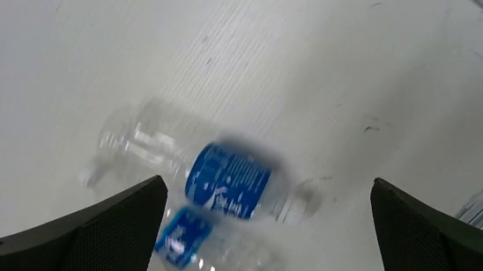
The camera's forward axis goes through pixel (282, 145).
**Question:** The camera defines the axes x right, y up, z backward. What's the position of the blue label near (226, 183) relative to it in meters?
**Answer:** (-0.051, -0.035, -0.316)

